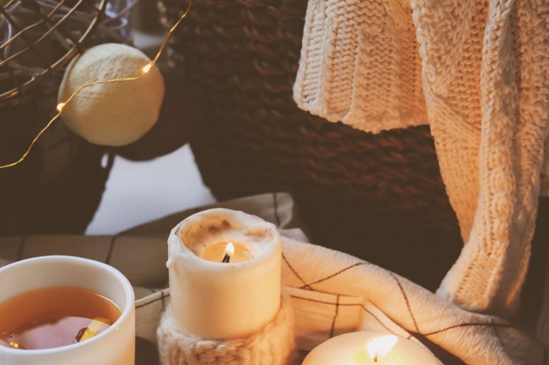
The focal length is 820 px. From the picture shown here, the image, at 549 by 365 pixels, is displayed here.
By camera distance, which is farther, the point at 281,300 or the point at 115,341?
the point at 281,300

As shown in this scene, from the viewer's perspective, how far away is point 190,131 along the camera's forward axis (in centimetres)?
70

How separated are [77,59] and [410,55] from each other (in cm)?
25

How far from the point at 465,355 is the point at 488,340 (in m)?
0.02

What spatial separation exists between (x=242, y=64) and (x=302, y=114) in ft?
0.21

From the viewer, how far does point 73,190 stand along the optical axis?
0.70m

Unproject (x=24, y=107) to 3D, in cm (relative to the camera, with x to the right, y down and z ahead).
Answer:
(-19, -6, 64)

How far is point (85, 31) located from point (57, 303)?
25 cm

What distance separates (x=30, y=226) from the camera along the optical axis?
689 mm

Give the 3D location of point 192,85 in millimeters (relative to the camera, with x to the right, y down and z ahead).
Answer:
(-70, -83, 712)

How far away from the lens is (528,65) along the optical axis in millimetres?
521

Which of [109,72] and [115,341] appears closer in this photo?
[115,341]

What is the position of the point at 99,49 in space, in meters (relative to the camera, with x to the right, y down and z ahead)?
(-0.13, -0.10, 0.62)

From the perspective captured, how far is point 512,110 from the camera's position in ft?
1.73

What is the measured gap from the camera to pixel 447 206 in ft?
2.17

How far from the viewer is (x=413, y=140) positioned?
0.63m

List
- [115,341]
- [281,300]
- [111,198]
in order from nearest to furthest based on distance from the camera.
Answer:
1. [115,341]
2. [281,300]
3. [111,198]

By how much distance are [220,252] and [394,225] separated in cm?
22

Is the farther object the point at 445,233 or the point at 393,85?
the point at 445,233

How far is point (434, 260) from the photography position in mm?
710

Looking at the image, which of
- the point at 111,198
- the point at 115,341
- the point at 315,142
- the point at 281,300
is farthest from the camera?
the point at 111,198

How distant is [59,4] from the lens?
632 mm

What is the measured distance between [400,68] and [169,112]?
20 centimetres
